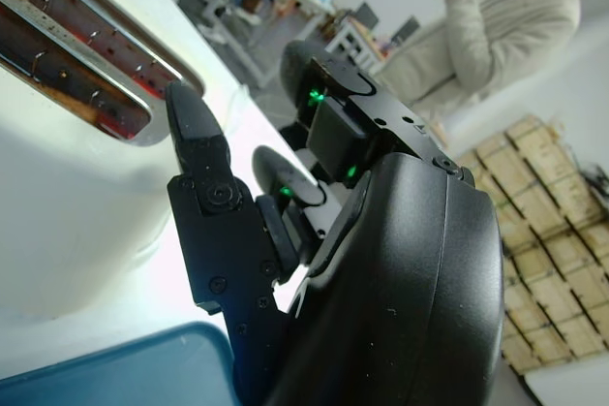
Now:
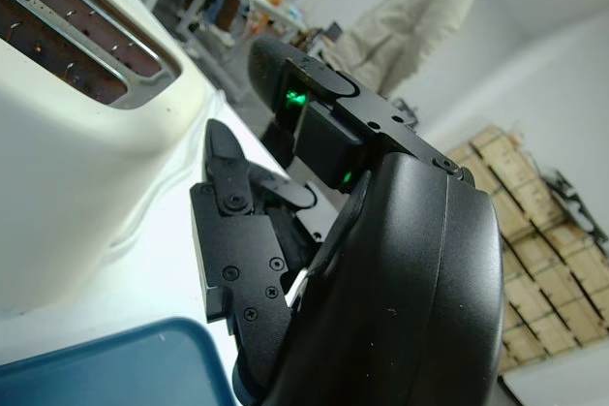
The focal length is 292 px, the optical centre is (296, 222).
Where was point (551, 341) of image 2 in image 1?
[578, 343]
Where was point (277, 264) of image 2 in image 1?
moved
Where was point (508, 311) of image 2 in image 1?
[535, 311]
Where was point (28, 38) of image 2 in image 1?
[54, 65]
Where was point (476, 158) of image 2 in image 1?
[511, 150]
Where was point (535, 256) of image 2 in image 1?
[568, 255]
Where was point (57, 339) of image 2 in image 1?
[86, 342]
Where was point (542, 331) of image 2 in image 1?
[570, 333]
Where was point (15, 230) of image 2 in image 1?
[46, 252]
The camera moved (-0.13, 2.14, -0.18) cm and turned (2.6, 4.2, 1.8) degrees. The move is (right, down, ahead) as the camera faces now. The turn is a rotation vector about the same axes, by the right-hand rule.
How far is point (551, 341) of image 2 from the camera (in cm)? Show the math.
Same point in image 1: (578, 343)
Lens distortion: too large to triangulate
Estimated depth ~ 262.8 cm
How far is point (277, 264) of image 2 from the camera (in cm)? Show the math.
Same point in image 1: it moved, so can't triangulate
Estimated depth ~ 8.3 cm
